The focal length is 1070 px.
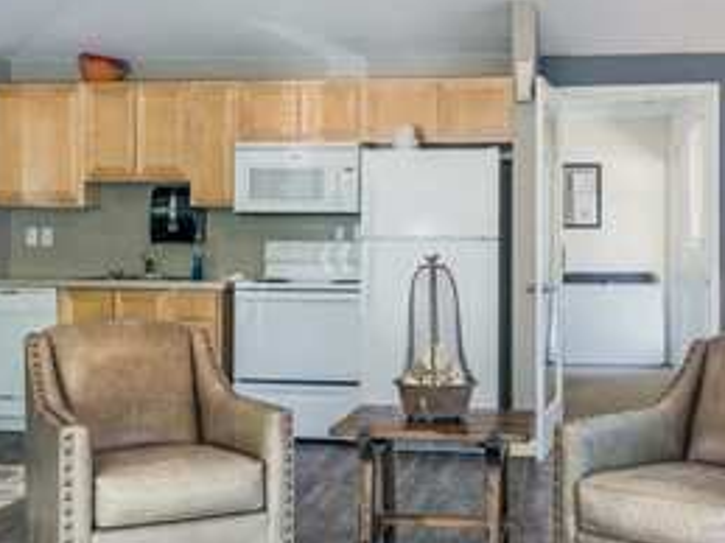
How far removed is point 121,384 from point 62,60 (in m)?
3.69

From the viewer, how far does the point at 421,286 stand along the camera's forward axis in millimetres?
5884

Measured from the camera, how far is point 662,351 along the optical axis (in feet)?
29.8

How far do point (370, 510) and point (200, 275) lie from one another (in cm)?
341

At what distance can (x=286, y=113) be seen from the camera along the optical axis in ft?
21.0

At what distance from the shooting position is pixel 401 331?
5923 mm

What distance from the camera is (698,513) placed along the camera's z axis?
296 centimetres

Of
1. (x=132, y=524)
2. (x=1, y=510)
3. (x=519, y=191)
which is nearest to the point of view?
(x=132, y=524)

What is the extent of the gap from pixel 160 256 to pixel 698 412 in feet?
13.6

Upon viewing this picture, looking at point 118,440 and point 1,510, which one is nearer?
point 118,440

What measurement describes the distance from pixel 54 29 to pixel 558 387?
12.0 feet

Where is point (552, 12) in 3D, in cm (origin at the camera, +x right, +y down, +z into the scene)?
(106, -144, 587)

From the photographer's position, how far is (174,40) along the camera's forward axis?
21.6 ft

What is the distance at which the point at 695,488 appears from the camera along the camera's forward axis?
10.1ft

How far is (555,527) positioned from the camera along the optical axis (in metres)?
3.30

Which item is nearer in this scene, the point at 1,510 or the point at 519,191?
the point at 1,510

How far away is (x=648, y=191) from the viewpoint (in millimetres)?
9460

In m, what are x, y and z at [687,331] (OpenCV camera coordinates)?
(2.14, 0.40, 6.97)

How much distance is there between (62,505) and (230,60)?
13.3 feet

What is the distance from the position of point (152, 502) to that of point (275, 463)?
40cm

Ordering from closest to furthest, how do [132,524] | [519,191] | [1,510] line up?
1. [132,524]
2. [1,510]
3. [519,191]

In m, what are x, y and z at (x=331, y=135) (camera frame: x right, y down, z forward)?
(-0.17, -0.80, 6.33)

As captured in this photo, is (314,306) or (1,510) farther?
(314,306)
